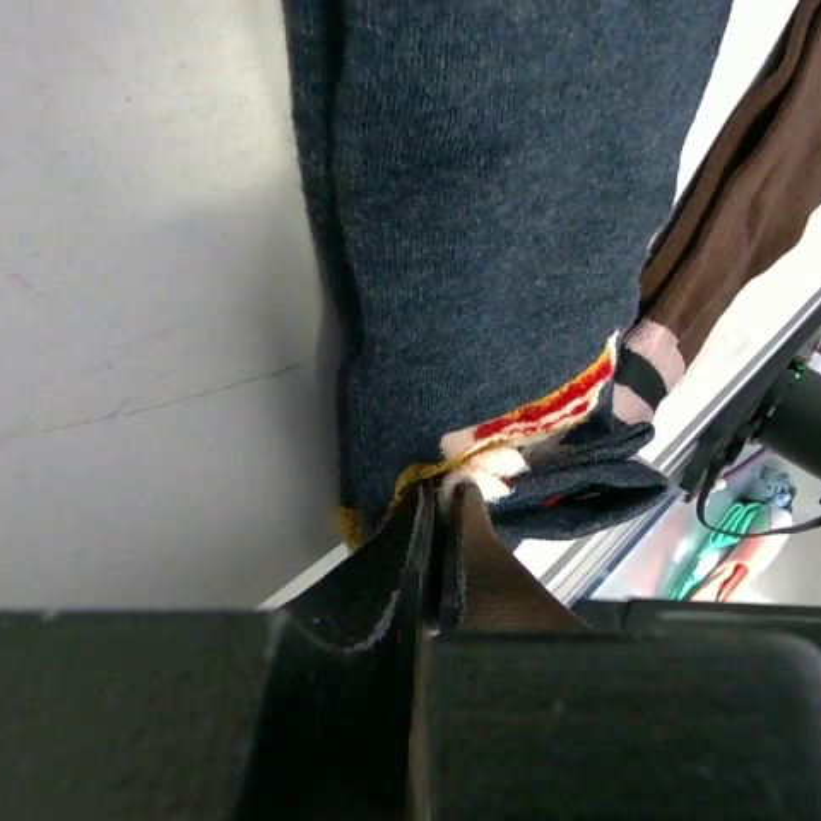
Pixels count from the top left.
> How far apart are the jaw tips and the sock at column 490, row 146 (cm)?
Approx. 7.8 cm.
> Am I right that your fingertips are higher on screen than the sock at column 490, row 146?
No.
